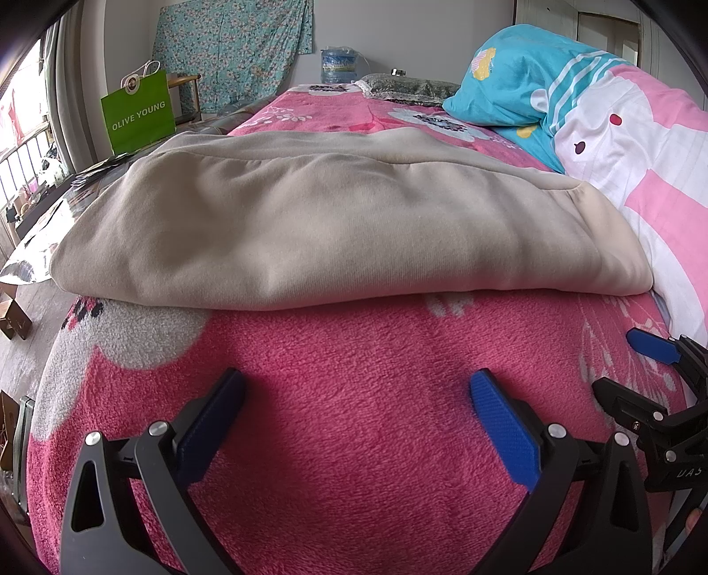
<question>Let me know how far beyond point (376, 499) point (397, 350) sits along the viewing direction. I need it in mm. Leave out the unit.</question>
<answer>43</answer>
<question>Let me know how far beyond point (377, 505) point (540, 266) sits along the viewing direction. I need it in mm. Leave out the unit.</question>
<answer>59</answer>
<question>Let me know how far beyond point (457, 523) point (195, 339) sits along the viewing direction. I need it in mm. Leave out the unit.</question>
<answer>42</answer>
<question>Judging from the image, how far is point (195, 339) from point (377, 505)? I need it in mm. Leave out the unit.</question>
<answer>112</answer>
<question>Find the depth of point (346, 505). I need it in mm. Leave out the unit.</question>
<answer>84</answer>
